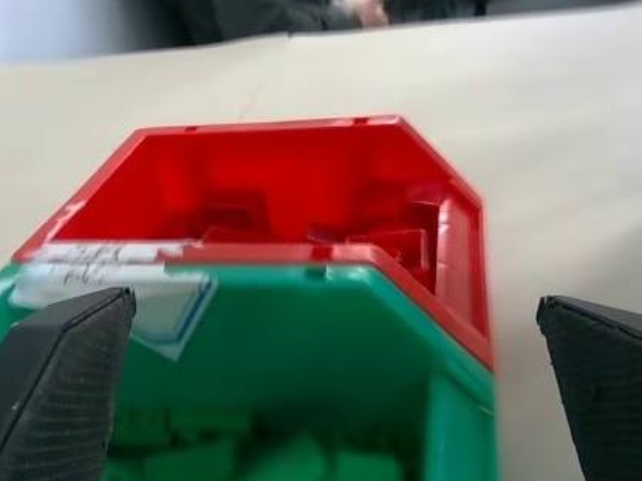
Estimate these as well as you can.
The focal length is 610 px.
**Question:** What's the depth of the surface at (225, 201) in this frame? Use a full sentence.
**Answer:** From the viewpoint of this photo, the surface at (225, 201) is 0.332m away.

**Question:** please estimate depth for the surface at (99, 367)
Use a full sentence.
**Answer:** The estimated depth of the surface at (99, 367) from the camera is 0.083m.

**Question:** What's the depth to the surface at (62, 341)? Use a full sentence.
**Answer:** The range from the camera to the surface at (62, 341) is 0.072m.

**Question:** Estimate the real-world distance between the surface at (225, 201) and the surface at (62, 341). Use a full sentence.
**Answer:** A string stretched from the surface at (225, 201) to the surface at (62, 341) would measure 0.263m.

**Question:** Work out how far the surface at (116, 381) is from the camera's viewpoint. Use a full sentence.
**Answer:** The z-distance from the camera to the surface at (116, 381) is 0.093m.

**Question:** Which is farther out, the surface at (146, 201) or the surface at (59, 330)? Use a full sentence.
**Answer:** As for the surface at (146, 201) and the surface at (59, 330), the farther away is the surface at (146, 201).

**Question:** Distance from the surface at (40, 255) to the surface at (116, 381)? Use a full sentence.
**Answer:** The surface at (116, 381) and the surface at (40, 255) sit about 0.153m from each other.

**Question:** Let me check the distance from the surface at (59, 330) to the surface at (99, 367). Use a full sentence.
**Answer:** Going straight from the surface at (59, 330) to the surface at (99, 367) covers 0.011m.

